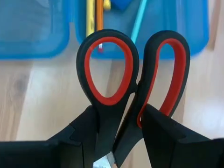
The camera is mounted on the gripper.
How far is point 56,119 from where the picture was taken?
roughly 17.0 centimeters
Report the depth value at point 97,10.
roughly 17.9 centimeters
Which of the red-handled scissors at 132,77 or point 117,77 is the shorter distance from the camera?
the red-handled scissors at 132,77
What is the depth value of point 7,59?
roughly 15.6 centimeters
Looking at this photo, would you say point 81,24 is nearer to the camera than point 154,94?
yes
depth of point 143,92
roughly 9.5 centimeters
how far is it point 7,59 to the red-handled scissors at 132,77
roughly 14.2 centimeters
